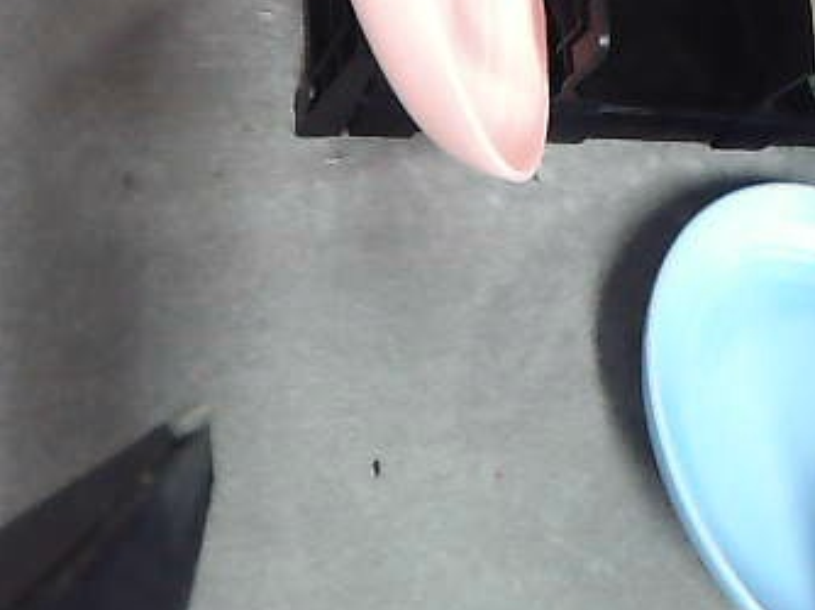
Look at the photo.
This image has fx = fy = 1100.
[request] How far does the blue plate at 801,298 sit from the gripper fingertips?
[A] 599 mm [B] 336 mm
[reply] B
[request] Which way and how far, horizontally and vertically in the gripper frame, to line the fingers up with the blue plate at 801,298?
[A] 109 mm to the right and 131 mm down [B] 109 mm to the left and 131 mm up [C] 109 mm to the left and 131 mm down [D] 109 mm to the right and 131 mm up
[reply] A
